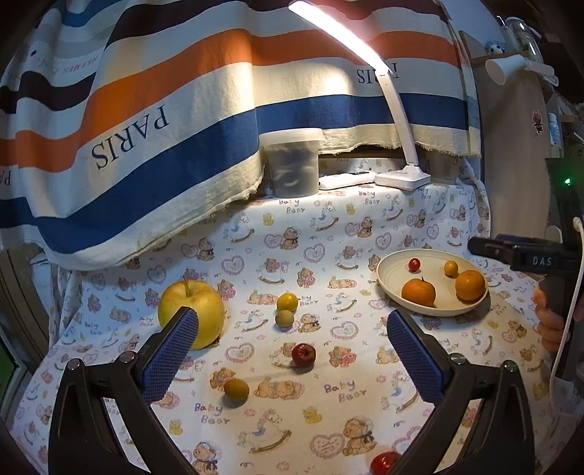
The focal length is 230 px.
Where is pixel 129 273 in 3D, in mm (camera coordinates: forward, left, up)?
(301, 268, -49)

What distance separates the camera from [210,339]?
0.780 feet

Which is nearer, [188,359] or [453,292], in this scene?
[188,359]

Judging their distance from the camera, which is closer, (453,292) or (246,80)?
(246,80)

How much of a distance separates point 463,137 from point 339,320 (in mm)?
413

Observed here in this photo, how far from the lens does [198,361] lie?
0.741 feet

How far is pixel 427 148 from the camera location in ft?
1.17

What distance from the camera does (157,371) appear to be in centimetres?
6.3

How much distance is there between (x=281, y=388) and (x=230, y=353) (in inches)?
3.25

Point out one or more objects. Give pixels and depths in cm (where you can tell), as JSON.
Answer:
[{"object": "white desk lamp", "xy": [401, 177], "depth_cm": 35.3}, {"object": "clear lidded tub", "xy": [292, 164]}, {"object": "yellow apple", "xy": [206, 306], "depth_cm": 23.4}, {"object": "cream plate", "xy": [386, 272], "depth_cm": 35.6}, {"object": "small red fruit", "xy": [303, 354], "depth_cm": 21.0}]

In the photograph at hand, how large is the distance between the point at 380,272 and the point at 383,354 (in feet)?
0.52

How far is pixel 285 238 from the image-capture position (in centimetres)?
34.3

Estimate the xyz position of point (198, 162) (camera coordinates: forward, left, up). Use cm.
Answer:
(25.5, 11.8, 10.4)

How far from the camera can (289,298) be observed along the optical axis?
0.996 ft

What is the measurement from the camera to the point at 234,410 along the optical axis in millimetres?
164

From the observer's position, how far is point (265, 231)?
0.33 meters

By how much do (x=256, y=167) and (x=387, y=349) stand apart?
29.3cm

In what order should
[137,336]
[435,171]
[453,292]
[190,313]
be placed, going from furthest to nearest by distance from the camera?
[435,171]
[453,292]
[137,336]
[190,313]
